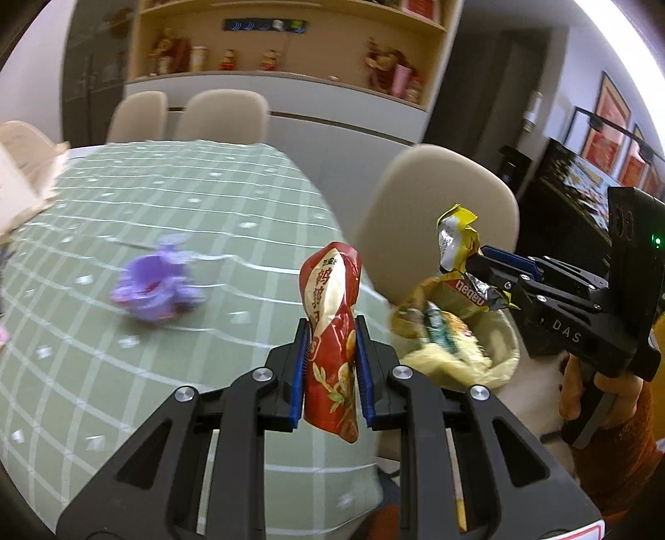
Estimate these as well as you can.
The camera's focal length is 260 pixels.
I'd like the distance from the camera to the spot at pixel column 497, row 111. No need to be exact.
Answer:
Roughly 195 centimeters from the viewpoint.
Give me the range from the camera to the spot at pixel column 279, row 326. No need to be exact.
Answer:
Approximately 22 centimeters.
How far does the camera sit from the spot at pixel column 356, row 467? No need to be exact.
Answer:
Somewhere near 15 centimeters.
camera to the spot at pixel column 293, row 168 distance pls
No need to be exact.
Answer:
49 centimeters.
